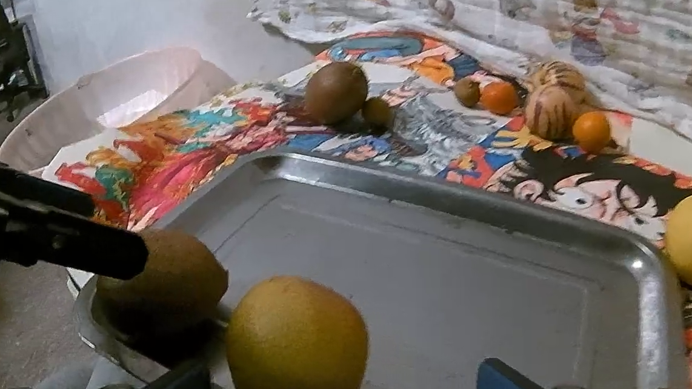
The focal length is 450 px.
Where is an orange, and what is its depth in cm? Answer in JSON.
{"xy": [592, 131], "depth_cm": 32.8}
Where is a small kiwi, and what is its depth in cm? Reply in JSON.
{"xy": [468, 89], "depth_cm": 40.5}
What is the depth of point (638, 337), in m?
0.196
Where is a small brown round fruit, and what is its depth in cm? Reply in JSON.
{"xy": [337, 93], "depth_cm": 36.6}
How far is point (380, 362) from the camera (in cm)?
20.5
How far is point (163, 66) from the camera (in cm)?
105.0
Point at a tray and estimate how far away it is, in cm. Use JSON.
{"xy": [454, 275], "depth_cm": 24.3}
